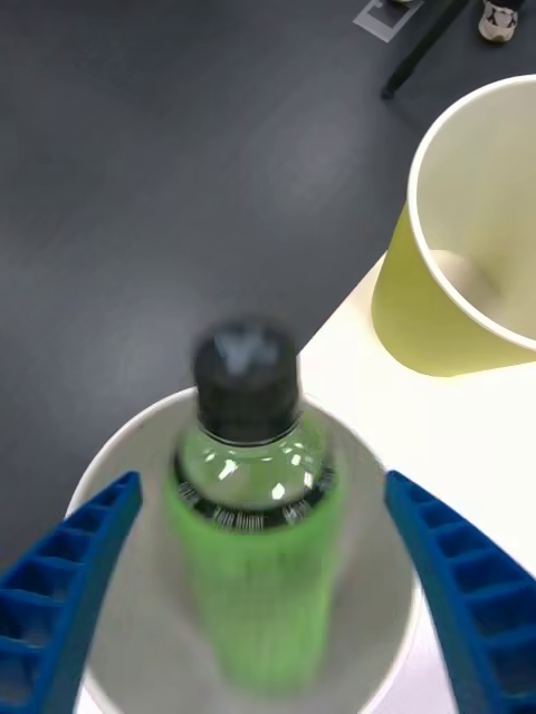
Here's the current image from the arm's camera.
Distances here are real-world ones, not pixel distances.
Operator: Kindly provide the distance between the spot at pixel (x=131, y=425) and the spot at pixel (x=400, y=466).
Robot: 0.326 meters
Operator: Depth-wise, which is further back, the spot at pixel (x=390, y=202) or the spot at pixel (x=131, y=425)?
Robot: The spot at pixel (x=390, y=202)
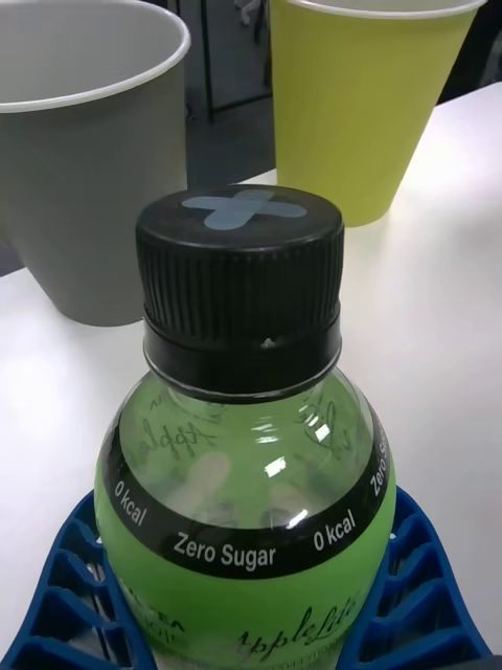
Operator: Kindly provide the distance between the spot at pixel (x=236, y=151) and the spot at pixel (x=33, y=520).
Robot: 1.989 meters
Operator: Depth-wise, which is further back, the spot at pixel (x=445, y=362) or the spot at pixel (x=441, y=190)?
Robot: The spot at pixel (x=441, y=190)
